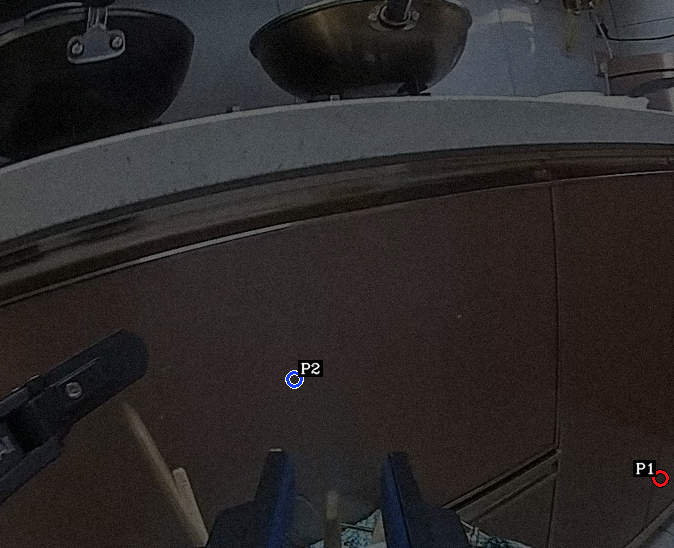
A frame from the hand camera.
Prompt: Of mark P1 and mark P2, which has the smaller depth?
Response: Mark P2

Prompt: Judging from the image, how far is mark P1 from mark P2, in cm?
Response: About 73.1 centimeters

